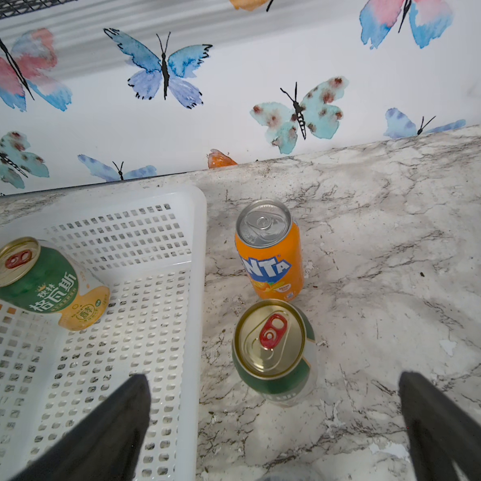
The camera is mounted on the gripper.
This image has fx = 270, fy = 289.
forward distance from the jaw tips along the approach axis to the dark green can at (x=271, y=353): 7.5 centimeters.
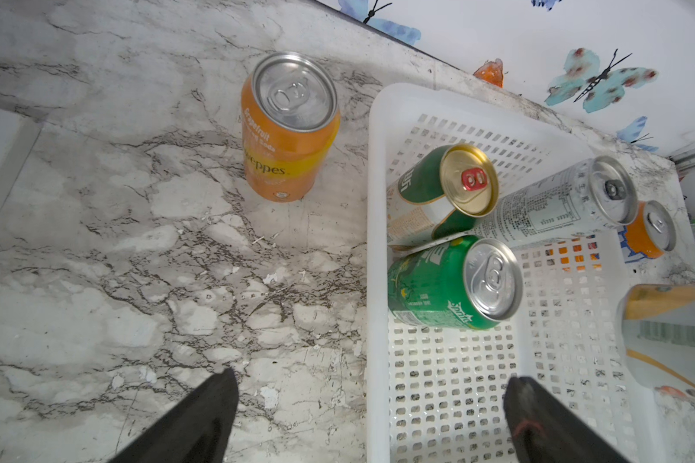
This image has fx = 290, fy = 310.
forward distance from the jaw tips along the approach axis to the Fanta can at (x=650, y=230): 20.2 centimeters.
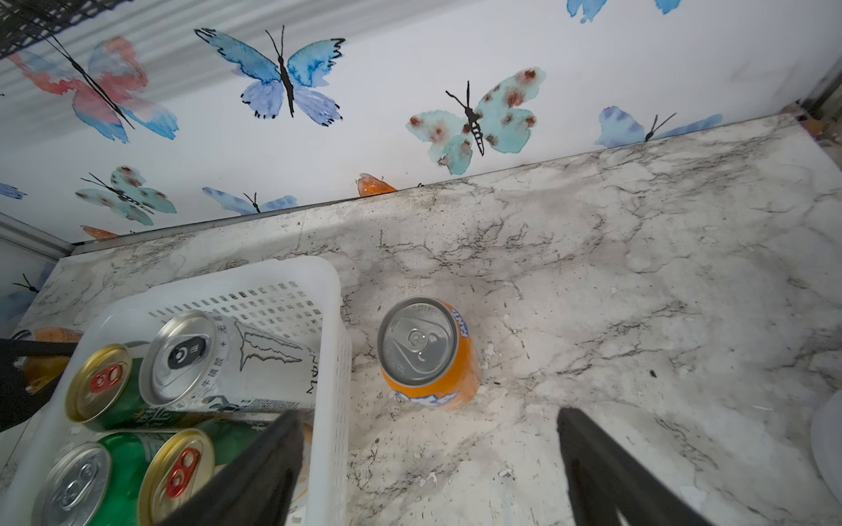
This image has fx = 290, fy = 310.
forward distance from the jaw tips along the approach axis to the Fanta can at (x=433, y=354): 7.5 centimeters.
